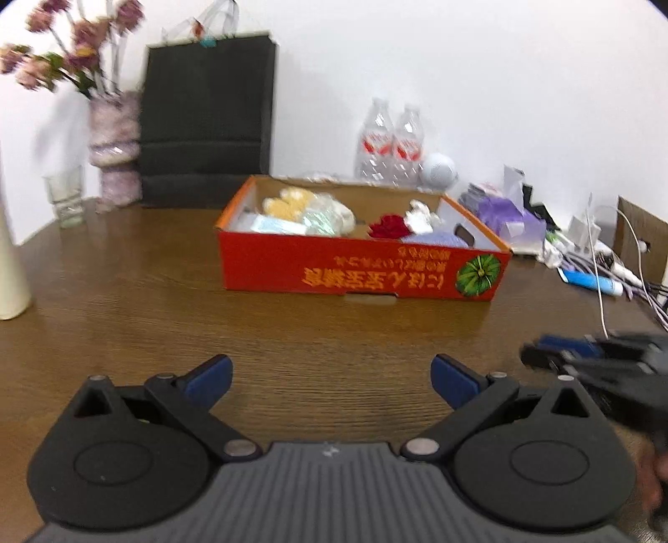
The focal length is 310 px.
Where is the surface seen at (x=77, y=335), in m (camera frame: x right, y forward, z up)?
(-0.254, 0.230, -0.055)

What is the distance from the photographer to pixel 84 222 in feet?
1.49

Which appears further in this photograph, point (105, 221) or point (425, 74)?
point (425, 74)

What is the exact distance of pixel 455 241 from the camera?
1.305ft

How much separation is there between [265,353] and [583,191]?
3.125ft

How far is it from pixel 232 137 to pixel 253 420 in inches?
18.38

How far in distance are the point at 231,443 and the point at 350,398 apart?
0.18 m

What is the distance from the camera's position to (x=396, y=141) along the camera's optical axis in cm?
56.8

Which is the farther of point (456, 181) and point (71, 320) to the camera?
point (456, 181)

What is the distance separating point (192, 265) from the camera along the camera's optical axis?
36.2 centimetres

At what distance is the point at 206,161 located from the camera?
1.653 ft

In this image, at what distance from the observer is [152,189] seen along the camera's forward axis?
1.695ft

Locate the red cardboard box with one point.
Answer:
(363, 272)

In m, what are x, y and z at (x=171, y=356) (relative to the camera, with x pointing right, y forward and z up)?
(-0.138, 0.236, -0.065)

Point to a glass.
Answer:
(65, 201)

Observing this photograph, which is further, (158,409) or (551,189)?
(551,189)

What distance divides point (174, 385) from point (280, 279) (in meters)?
0.23

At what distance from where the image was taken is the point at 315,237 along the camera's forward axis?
0.975 ft

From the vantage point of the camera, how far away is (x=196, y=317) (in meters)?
0.28

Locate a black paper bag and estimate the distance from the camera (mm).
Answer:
(209, 117), 465 mm
